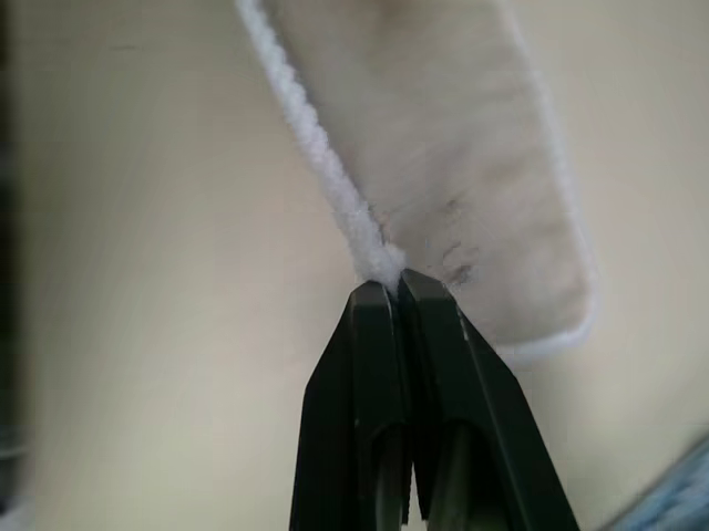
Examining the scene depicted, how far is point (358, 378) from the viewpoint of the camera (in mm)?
63

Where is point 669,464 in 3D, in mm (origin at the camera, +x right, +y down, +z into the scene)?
(170, 106, 229)

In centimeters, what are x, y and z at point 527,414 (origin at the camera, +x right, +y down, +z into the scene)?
(2.5, 2.1, 6.2)

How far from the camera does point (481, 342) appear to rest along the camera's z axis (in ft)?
0.233

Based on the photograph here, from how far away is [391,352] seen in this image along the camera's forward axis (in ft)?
0.221

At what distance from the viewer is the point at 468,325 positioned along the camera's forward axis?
0.237 feet

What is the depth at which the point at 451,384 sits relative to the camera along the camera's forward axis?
0.061 m

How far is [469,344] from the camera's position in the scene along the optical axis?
6.8cm

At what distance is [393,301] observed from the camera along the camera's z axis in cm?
8.9

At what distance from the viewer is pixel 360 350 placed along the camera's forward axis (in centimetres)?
6.8

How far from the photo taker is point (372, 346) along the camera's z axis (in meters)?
0.068

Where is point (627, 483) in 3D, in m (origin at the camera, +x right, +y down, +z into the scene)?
(0.145, 0.114, 0.224)
